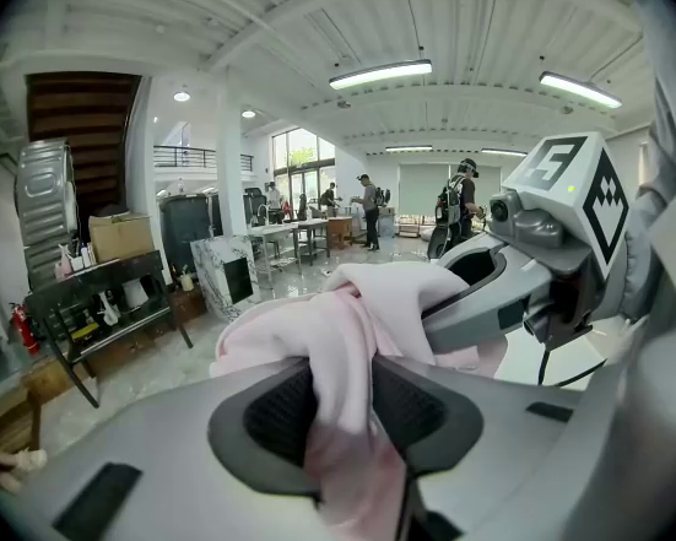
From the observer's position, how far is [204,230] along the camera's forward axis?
1.98 m

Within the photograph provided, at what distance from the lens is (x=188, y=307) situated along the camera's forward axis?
1637 millimetres

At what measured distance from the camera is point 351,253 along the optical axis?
13.512 feet

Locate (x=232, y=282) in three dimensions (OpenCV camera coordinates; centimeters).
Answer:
(-102.4, 12.1, 166.3)

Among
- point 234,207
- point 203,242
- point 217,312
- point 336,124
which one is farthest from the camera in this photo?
point 336,124

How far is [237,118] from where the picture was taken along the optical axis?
173.1 centimetres

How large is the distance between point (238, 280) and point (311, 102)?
310.3 centimetres

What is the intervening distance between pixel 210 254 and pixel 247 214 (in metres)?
1.24

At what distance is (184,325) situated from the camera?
1.56 metres

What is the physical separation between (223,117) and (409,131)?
396.5 cm

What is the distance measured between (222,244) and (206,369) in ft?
3.46

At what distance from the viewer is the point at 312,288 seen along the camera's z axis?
2410mm

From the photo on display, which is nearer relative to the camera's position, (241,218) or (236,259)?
(236,259)

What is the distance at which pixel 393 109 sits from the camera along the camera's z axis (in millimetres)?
2686

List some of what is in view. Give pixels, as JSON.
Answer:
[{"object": "pink cloth", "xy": [342, 373]}]

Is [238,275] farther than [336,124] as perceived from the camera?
No

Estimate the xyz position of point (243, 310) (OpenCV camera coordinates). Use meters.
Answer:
(-0.990, 0.426, 1.806)

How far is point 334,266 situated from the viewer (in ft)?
10.71
